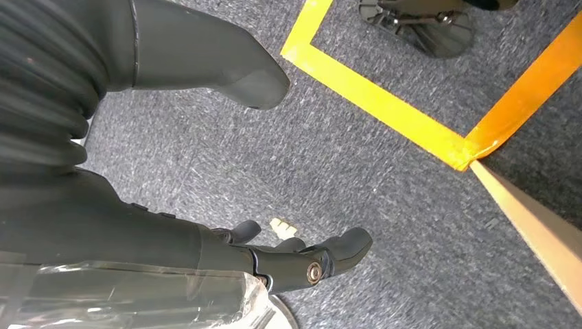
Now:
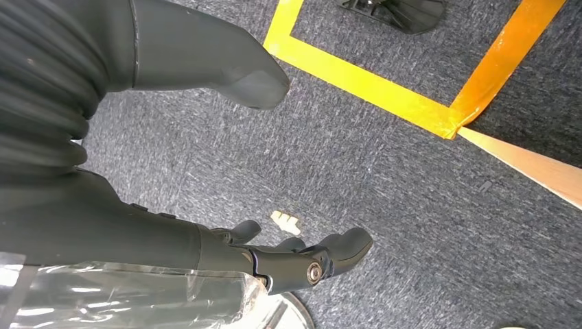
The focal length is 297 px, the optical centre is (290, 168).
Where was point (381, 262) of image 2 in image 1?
[375, 284]
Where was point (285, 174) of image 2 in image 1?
[289, 183]
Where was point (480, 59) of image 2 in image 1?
[503, 93]
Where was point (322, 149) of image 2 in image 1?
[330, 163]
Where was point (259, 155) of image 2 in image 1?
[265, 161]
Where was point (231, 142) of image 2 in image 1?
[239, 144]
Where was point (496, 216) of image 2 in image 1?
[499, 254]
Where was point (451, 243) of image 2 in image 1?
[450, 275]
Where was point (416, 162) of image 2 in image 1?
[424, 189]
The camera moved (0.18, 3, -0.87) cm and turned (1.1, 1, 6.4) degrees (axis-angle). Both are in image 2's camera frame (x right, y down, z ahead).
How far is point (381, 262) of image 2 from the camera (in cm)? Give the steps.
Same point in image 1: (375, 284)
Lens distortion: small
With the camera's turn undone = (375, 284) rotated by (-1.1, -1, -6.4) degrees = (383, 280)
Shift in y = 280 − 262 = 18 px
Pixels from centre = 280 − 168 = 112 px
Depth = (focal length × move down − pixels from centre × move ahead) ÷ shift = (297 × 3 − 112 × (-0.87)) ÷ 18 = (891 − (-97.44)) ÷ 18 = 988.44 ÷ 18 = 54.9 cm
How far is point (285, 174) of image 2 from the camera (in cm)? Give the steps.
Same point in image 1: (289, 183)
Lens distortion: small
With the camera's turn undone = (289, 183) rotated by (-1.1, -1, -6.4) degrees = (286, 189)
Shift in y = 189 − 174 = 15 px
Pixels from centre = 189 − 168 = 21 px
Depth = (focal length × move down − pixels from centre × move ahead) ÷ shift = (297 × 3 − 21 × (-0.87)) ÷ 15 = (891 − (-18.27)) ÷ 15 = 909.27 ÷ 15 = 60.6 cm
